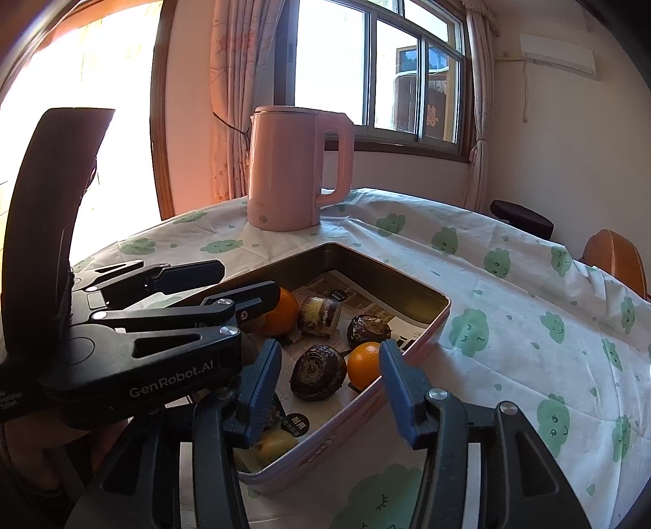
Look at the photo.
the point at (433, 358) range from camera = 19 cm
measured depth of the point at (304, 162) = 37 cm
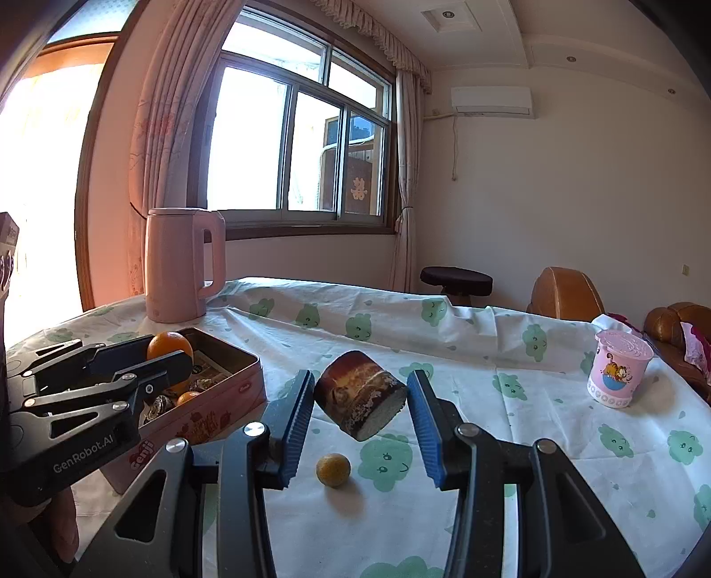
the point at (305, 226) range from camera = 159 cm
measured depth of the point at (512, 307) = 218 cm
